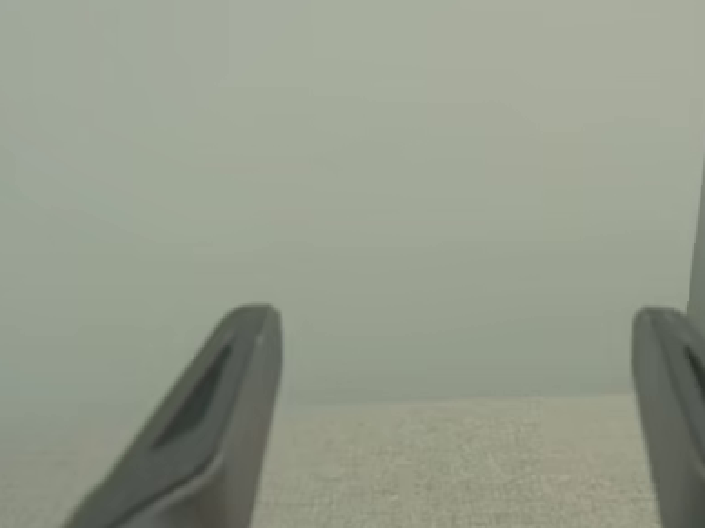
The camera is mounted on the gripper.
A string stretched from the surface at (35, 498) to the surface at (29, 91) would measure 385 millimeters.
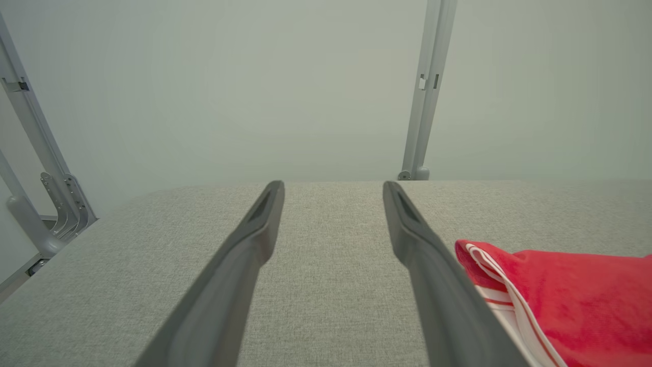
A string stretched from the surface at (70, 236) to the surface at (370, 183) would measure 922 millimeters.
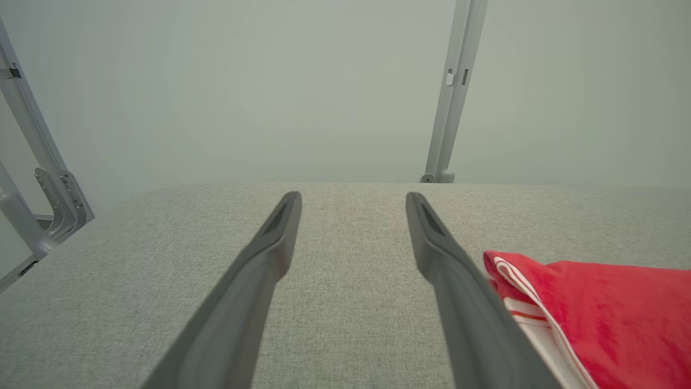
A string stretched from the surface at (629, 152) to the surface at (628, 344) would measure 849 millimeters.
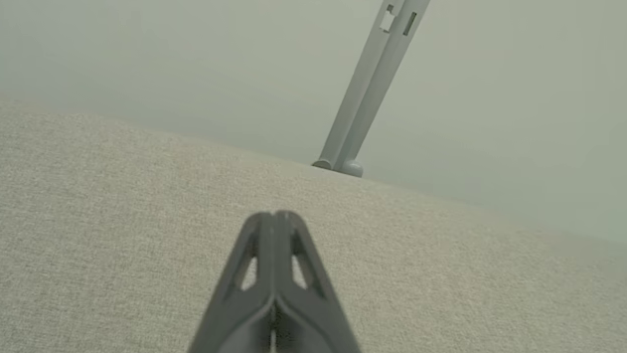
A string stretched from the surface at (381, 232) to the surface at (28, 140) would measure 300 millimeters.
